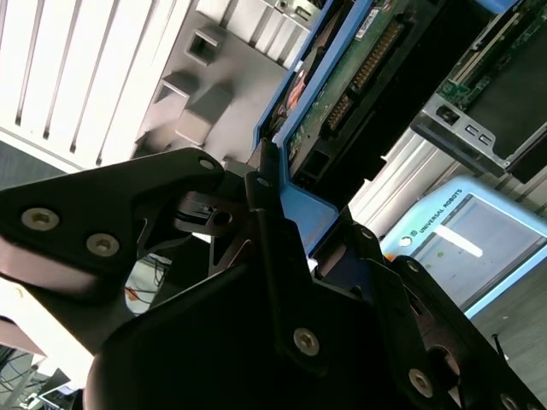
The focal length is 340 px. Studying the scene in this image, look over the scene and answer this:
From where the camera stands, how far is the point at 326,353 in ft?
0.22

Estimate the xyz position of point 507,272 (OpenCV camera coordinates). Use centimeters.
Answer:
(36.9, 11.1, 52.7)

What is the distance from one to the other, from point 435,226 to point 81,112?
1.703 feet

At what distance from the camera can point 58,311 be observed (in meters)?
0.07

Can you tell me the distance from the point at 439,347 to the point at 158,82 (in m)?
0.44

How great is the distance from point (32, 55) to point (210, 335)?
515mm

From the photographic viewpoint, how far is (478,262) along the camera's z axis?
20.48 inches

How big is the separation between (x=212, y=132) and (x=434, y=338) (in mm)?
402

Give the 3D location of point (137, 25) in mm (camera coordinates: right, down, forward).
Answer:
(-163, -214, 405)

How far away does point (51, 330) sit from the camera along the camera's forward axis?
0.212 feet

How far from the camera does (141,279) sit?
1.52 meters

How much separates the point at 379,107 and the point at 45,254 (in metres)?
0.11

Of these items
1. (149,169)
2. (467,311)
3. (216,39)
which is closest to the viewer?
(149,169)

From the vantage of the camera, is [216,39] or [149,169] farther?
[216,39]

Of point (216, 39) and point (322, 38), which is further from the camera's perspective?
point (216, 39)

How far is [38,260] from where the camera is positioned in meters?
0.06

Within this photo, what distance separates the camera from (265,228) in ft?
0.30

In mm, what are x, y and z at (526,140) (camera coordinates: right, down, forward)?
(213, -52, 282)

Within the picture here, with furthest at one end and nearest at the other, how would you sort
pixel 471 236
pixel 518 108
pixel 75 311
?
pixel 471 236, pixel 518 108, pixel 75 311

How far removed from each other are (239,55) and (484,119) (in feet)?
0.95

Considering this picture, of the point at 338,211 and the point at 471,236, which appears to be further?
the point at 471,236

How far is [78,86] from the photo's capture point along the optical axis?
447 mm

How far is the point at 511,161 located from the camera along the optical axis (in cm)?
28.9
